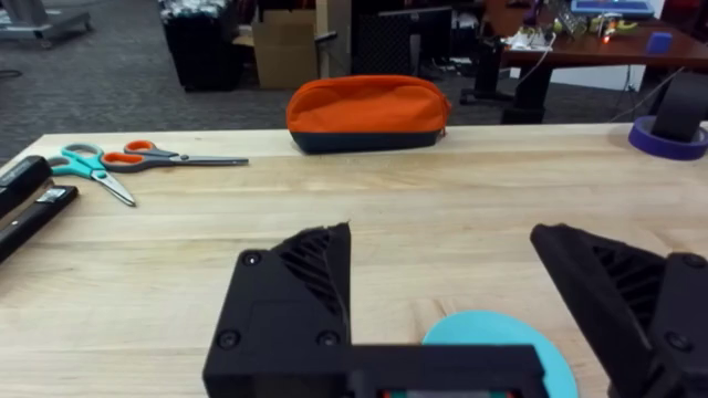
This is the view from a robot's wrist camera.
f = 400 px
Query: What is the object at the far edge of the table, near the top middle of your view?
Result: An orange and dark-coloured pouch
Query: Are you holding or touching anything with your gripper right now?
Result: No, your gripper is open and there is nothing between its fingers.
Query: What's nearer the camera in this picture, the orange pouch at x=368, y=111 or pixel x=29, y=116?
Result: orange pouch at x=368, y=111
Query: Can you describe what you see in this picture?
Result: Your black gripper is over a light wooden table with scissors, a pouch, a roll of tape, a black stapler-like object and a round cyan object on it, with a cluttered office-like room behind.
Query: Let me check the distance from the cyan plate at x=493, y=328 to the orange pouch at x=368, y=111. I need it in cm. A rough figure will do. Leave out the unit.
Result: 35
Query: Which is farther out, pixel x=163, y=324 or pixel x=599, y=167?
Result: pixel x=599, y=167
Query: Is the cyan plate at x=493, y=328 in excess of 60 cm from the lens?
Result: no
